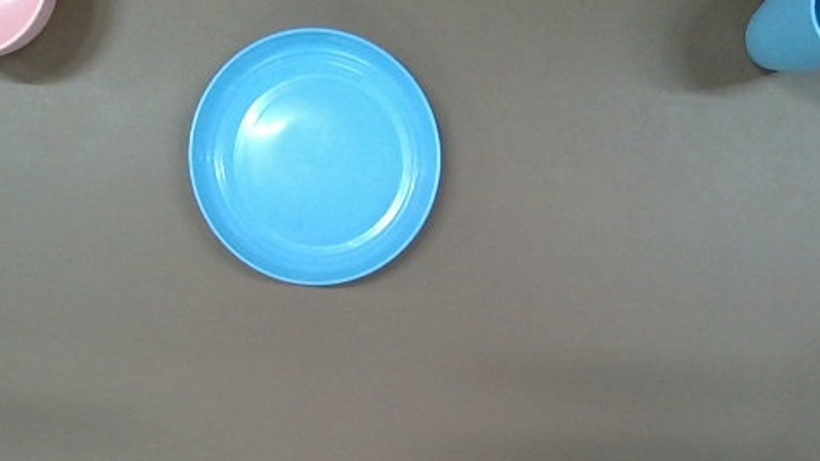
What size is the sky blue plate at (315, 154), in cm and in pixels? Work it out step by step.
Real size ≈ 20.1 cm
Edges: (314, 28), (314, 285)
Size in the image = 285 − 28 = 257 px
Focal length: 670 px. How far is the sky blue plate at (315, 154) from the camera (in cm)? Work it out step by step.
Depth = focal length × real size / size in the image = 670 × 20.1 / 257 = 52.4 cm
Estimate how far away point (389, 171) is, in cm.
54.5
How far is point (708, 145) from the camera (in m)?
0.551
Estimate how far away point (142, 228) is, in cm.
55.8
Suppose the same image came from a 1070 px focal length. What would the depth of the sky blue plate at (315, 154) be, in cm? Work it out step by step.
Depth = focal length × real size / size in the image = 1070 × 20.1 / 257 = 83.7 cm
